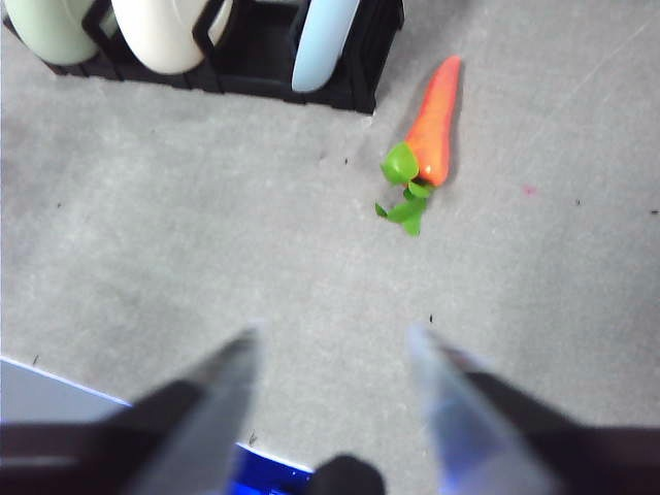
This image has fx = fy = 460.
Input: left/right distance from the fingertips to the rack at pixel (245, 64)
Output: 9.4 centimetres left.
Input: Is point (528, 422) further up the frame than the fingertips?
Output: No.
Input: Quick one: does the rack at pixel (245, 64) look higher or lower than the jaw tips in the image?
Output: Higher.
